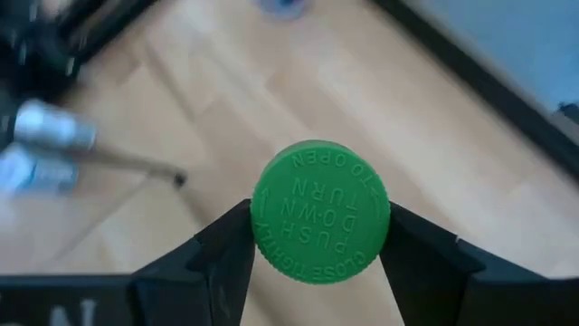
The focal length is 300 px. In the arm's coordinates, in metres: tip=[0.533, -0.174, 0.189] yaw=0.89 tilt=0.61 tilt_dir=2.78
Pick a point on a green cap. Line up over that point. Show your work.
Green cap: pixel (320, 204)
Where the gripper would land: (318, 212)
Gap right in the image ≈ 0.002 m
Gap up in the image ≈ 0.002 m
Image right, in the arm's axes = (cos(yaw), sin(yaw)) = (cos(0.89), sin(0.89)) = (0.629, 0.777)
Image up, in the arm's axes = (-sin(yaw), cos(yaw)) = (-0.777, 0.629)
Move = gap right · image right + gap up · image up = 0.002 · (0.629, 0.777) + 0.002 · (-0.777, 0.629) = (0.000, 0.003) m
Goal = tip + move = (0.533, -0.174) + (0.000, 0.003) = (0.533, -0.171) m
Length of the move = √(0.000² + 0.003²) = 0.003 m
Lined up before the move (within 0.02 m)? 0.003 < 0.02, so yes
